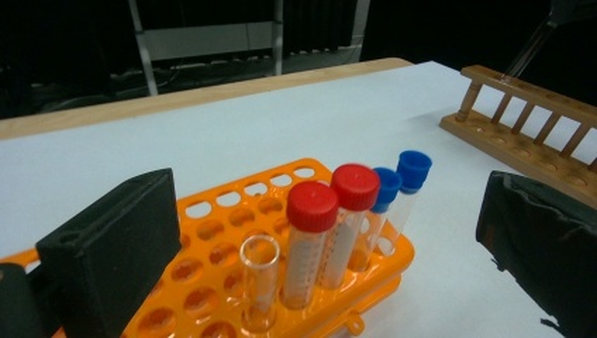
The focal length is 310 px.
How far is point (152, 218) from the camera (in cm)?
7.6
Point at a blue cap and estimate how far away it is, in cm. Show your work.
Location: (390, 179)
Opposite edges: (385, 212), (388, 170)
Apparent span = sqrt((388 - 385)^2 + (212 - 170)^2) = 42 px
Physical span: about 2.1 cm
Distance = focal length * physical span / apparent span = 310 * 2.1 / 42 = 15.5 cm
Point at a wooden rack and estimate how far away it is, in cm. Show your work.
Location: (545, 164)
Opposite edges: (515, 167), (552, 91)
Apparent span = sqrt((552 - 515)^2 + (167 - 91)^2) = 85 px
Physical span: about 9.0 cm
Distance = focal length * physical span / apparent span = 310 * 9.0 / 85 = 32.8 cm
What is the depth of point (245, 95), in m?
0.52
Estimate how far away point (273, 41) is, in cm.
184.0
